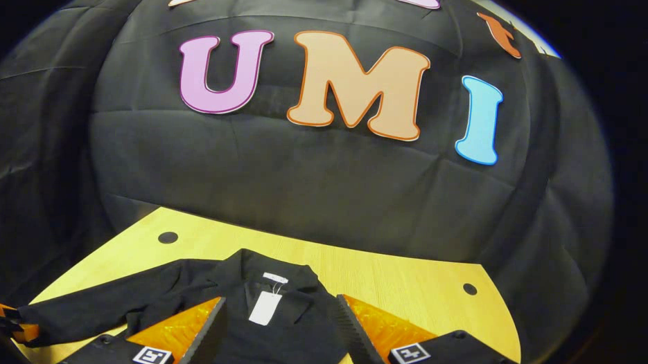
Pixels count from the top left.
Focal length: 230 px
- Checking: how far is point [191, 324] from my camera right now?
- 0.080 m
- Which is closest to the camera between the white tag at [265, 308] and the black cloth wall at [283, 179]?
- the white tag
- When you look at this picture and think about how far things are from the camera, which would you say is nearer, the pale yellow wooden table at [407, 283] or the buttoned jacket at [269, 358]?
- the buttoned jacket
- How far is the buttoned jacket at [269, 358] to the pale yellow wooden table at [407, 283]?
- 0.407 m
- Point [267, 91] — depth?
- 0.561 m
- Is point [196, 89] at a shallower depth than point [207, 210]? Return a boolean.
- true
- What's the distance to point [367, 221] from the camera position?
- 0.661 m
